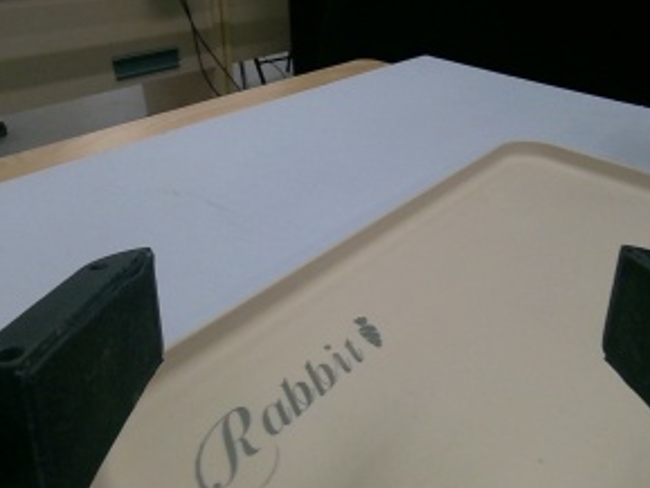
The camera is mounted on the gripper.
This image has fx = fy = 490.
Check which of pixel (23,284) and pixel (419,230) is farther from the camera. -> pixel (419,230)
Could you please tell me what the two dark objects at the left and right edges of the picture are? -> They are the fingers of the gripper.
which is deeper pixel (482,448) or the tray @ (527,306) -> the tray @ (527,306)
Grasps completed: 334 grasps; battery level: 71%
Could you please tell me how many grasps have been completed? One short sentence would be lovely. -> 334 grasps have been completed.
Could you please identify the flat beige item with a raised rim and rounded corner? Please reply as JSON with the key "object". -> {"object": "tray"}
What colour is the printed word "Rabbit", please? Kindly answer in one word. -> Gray
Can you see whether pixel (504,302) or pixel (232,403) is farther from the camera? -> pixel (504,302)
